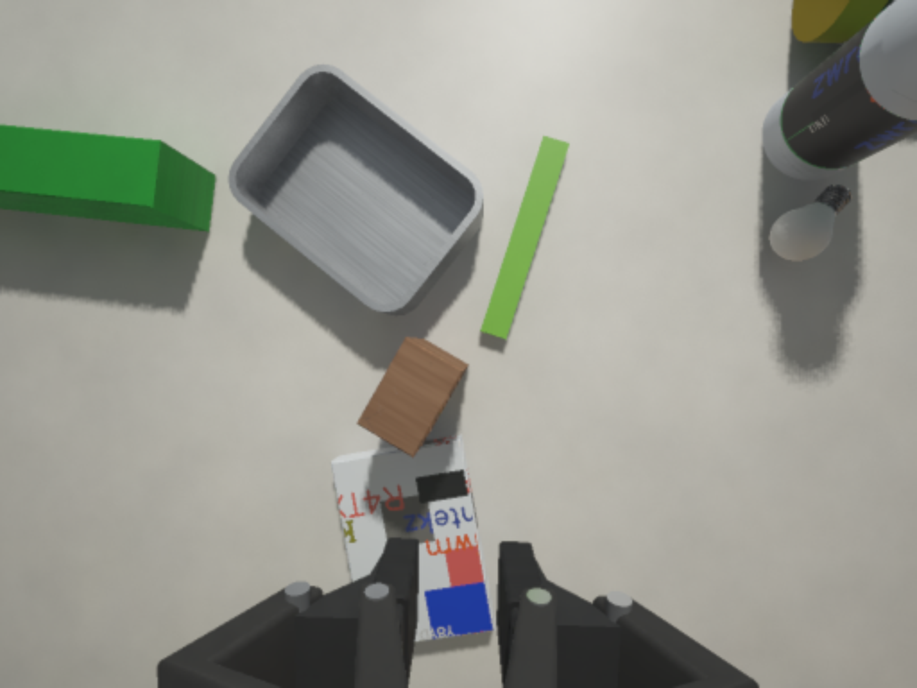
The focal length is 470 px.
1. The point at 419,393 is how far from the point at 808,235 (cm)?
18.9
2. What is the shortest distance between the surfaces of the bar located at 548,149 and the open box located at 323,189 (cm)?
1.6
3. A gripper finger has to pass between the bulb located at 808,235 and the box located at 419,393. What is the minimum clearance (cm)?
15.8
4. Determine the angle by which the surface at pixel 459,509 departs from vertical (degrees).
90
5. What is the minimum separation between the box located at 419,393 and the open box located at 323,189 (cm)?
1.6
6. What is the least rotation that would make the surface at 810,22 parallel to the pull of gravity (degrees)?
0
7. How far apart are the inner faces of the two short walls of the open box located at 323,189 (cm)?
10.0
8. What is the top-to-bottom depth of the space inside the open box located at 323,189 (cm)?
2.5
